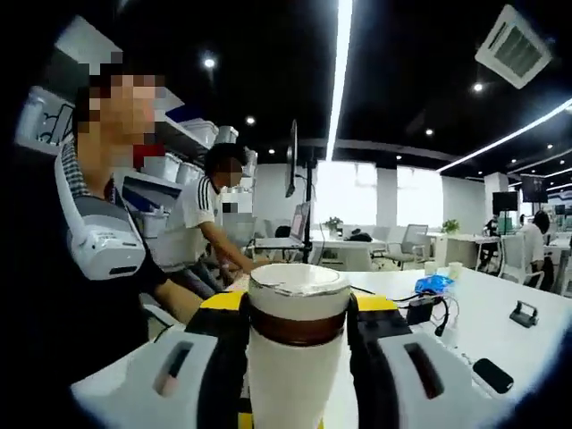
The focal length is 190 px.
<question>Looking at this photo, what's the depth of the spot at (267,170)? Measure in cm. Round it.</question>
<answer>Roughly 488 centimeters.</answer>
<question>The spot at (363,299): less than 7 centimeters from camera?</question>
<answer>No</answer>
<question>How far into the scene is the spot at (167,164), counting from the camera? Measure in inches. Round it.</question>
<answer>Approximately 54 inches.</answer>
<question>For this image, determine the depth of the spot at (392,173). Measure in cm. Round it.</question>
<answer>It's roughly 450 centimeters from the lens.</answer>
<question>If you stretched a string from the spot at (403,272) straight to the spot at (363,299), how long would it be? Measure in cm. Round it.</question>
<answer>About 99 centimeters, straight-line.</answer>
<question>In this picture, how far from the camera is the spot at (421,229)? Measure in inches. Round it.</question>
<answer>Roughly 96 inches from the viewpoint.</answer>
